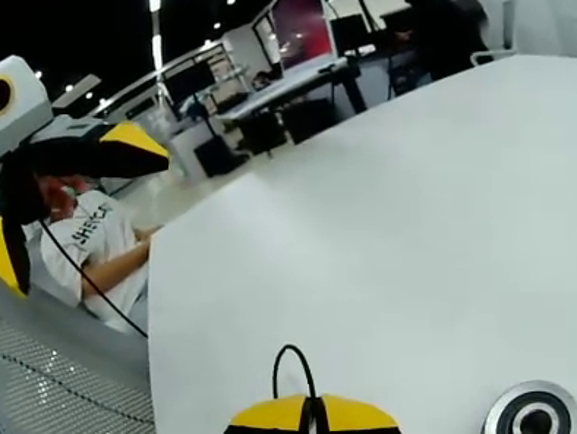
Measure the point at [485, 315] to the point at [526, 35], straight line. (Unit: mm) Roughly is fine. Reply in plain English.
In the real scene, the point at [485, 315] and the point at [526, 35] are separated by 2185mm, point to point.
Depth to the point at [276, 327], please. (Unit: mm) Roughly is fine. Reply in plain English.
The depth of the point at [276, 327] is 197mm.
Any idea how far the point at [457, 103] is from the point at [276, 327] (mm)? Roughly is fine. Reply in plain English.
Between the point at [457, 103] and the point at [276, 327], the distance is 467mm.
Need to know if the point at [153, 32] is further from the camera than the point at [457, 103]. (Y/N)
Y
